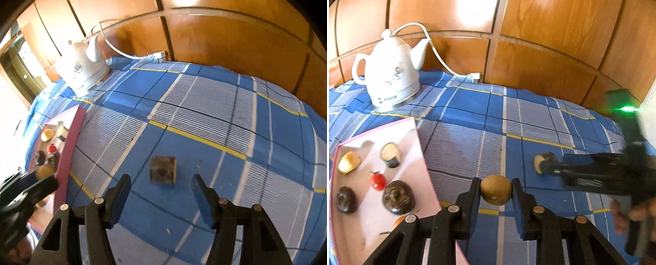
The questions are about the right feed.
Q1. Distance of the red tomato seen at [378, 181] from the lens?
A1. That's 14.3 cm.

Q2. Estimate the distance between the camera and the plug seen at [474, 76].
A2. About 41.6 cm from the camera.

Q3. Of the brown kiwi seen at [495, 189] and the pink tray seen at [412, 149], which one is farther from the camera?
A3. The farther one is the pink tray.

